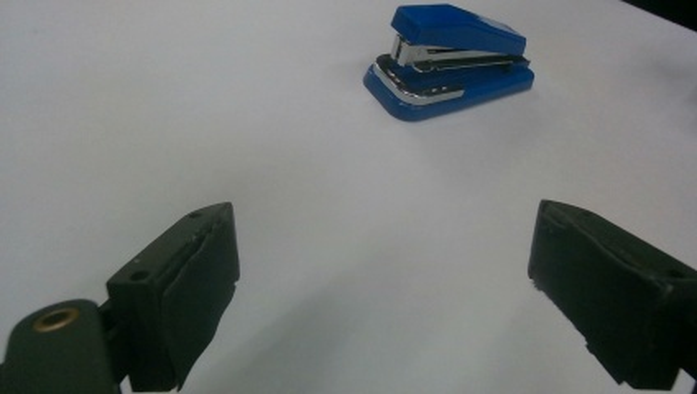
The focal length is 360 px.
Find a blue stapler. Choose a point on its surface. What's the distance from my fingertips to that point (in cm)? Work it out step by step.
Where the fingertips would meet: at (379, 220), depth ≈ 11.4 cm
Blue stapler: at (454, 66), depth ≈ 23.9 cm
Forward = object depth − fingertip depth = 23.9 − 11.4 = 12.5 cm
Right of the fingertips ≈ 6.1 cm
Down from the fingertips ≈ -9.5 cm
Total distance = √(forward² + right² + down²) = √(12.5² + 6.1² + (-9.5)²) = 16.8 cm
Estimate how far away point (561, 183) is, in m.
0.217
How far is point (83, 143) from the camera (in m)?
0.181
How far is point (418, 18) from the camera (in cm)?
20.4
